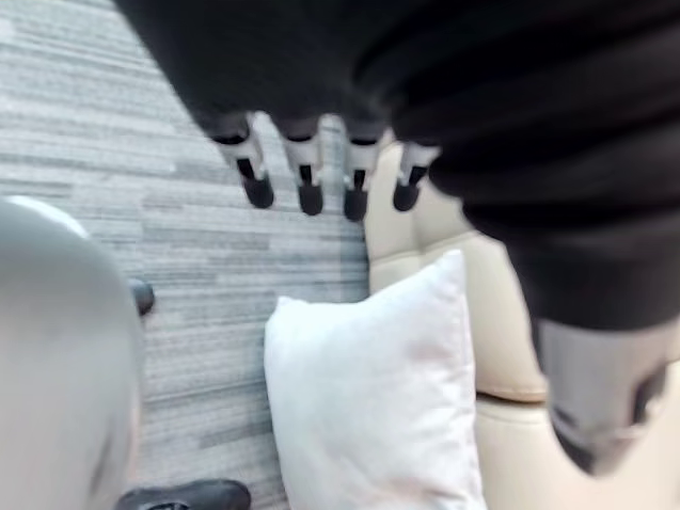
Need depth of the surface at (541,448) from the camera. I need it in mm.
Approx. 362 millimetres.
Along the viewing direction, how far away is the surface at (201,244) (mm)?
Approx. 588 millimetres.
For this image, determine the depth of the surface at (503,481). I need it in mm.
Approx. 376 millimetres.
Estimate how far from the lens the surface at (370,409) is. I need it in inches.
Approx. 13.9 inches.
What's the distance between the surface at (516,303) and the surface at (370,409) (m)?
Approx. 0.206 metres.
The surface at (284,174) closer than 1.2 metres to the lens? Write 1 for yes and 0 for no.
1
